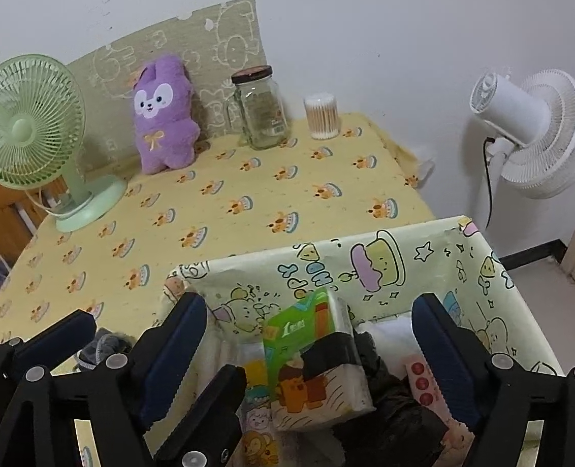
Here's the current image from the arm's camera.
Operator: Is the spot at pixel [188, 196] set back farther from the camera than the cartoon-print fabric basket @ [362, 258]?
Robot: Yep
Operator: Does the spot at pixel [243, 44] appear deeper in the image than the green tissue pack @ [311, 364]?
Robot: Yep
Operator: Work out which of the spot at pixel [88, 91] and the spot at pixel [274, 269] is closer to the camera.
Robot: The spot at pixel [274, 269]
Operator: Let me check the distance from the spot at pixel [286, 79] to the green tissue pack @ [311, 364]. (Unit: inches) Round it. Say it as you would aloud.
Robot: Twenty-two inches
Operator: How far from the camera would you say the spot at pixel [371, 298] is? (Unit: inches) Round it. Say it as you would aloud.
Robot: Eight inches
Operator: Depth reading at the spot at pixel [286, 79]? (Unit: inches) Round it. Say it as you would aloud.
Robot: Twenty-three inches
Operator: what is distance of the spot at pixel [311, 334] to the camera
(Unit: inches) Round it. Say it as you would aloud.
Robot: Six inches
